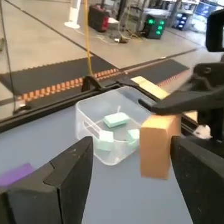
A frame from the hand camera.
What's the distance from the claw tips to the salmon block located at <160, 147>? 1.6 cm in a straight line.
